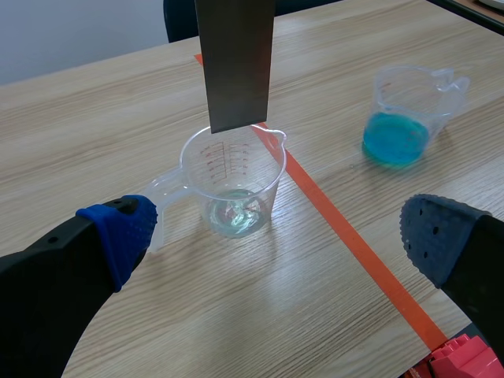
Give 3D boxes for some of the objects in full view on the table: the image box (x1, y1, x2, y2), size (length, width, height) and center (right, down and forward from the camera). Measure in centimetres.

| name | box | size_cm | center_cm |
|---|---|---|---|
| clear plastic measuring cup | [143, 125, 286, 252] | [13.9, 8.9, 8.7] | [-3.8, -0.2, 31.7] |

